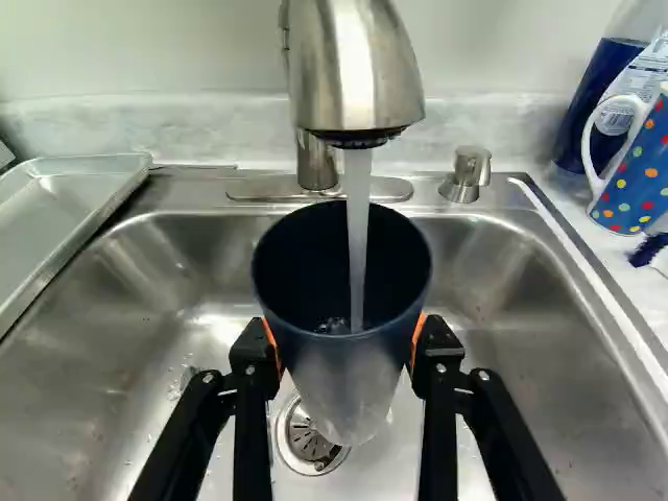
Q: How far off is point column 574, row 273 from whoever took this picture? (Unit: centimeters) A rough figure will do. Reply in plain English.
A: Point column 574, row 273 is at a depth of 25 cm.
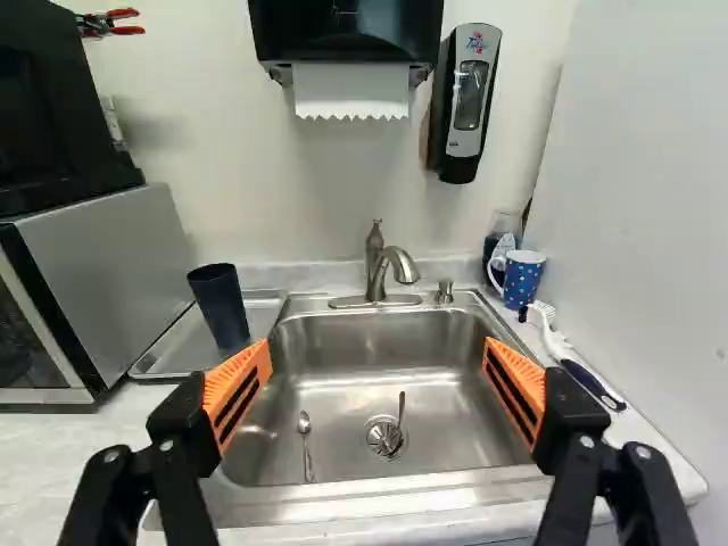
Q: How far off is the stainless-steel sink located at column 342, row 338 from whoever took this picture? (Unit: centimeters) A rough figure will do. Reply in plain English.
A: The stainless-steel sink located at column 342, row 338 is at a depth of 73 cm.
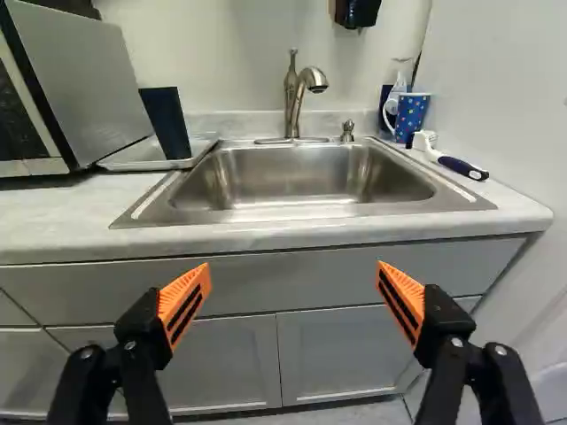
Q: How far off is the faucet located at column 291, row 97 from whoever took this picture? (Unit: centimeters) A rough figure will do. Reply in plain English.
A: The faucet located at column 291, row 97 is at a depth of 64 cm.
